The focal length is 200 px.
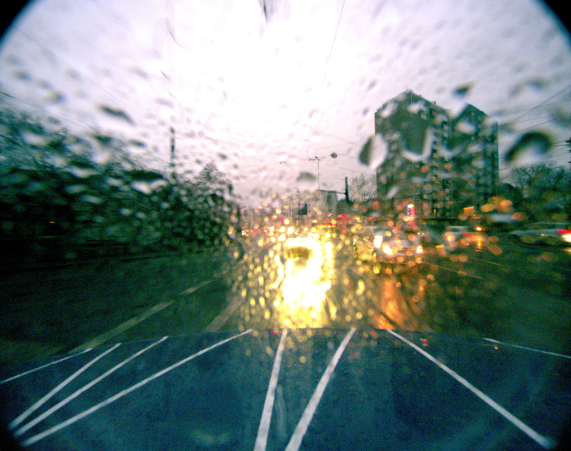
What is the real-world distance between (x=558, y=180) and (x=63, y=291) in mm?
110956

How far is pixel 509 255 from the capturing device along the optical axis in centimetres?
1097

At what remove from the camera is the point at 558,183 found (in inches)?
2504

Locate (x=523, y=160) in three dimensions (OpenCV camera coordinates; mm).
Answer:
(81375, -22983, 69016)

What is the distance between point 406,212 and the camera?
62795mm

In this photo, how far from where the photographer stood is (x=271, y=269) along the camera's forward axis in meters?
8.44

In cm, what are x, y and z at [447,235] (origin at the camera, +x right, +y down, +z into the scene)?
(1264, 60, 1579)

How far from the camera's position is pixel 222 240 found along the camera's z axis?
22061 millimetres

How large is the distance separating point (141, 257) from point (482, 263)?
59.7 ft

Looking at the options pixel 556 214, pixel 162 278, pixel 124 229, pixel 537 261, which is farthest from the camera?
pixel 556 214

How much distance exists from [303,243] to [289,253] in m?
1.30

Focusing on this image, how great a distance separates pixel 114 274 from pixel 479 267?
14.7 metres

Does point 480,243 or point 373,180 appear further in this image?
point 373,180

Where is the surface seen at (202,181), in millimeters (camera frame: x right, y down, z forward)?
(-8362, -4631, 20010)

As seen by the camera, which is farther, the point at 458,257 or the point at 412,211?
the point at 412,211

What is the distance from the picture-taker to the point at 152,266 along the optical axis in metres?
9.96

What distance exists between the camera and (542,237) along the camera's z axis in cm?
1403

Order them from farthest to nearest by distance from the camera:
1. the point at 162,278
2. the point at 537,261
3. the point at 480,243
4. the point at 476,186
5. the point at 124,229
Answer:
the point at 476,186
the point at 124,229
the point at 480,243
the point at 537,261
the point at 162,278

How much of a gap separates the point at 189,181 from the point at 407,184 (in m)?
64.1

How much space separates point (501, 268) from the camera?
7.57m

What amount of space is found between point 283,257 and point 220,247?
9540 mm

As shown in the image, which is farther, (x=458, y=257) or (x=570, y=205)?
(x=570, y=205)

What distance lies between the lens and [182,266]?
969 cm
